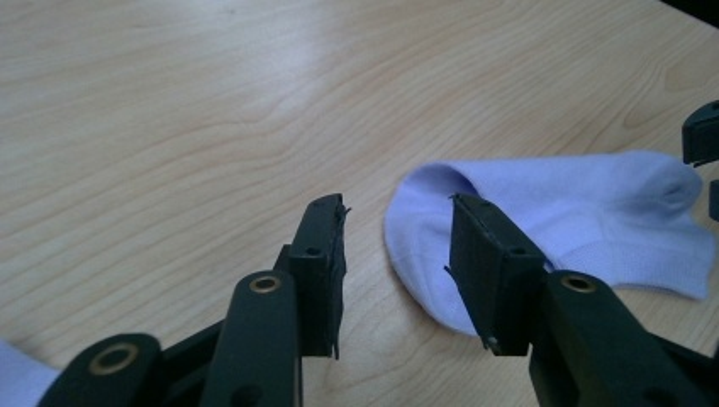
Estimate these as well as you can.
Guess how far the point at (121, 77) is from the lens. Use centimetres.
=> 19.4 cm.
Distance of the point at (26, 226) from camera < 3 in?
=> No.
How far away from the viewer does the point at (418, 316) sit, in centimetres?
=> 13.7 cm.
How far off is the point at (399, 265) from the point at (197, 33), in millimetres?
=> 187 mm.
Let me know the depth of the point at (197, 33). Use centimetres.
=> 22.1 cm.
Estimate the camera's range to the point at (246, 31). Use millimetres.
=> 226 mm.
